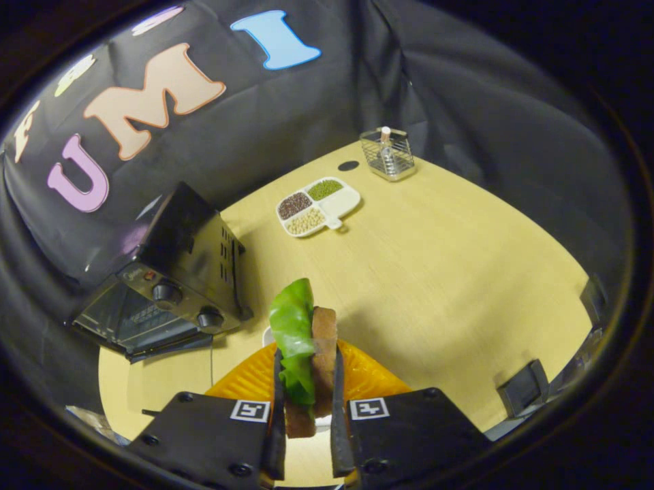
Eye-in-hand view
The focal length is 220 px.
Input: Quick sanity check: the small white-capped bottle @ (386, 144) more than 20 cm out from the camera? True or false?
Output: true
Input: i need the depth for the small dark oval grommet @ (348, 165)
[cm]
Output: 52.2 cm
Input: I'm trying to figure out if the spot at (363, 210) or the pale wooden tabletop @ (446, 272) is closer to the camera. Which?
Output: the pale wooden tabletop @ (446, 272)
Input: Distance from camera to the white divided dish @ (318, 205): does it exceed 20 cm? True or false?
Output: true
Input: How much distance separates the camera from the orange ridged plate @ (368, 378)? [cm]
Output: 8.7 cm
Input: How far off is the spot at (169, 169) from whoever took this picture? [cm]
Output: 48.2 cm
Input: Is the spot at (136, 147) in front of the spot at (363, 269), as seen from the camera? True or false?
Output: false
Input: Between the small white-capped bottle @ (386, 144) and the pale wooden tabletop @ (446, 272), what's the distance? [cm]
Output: 28.1 cm
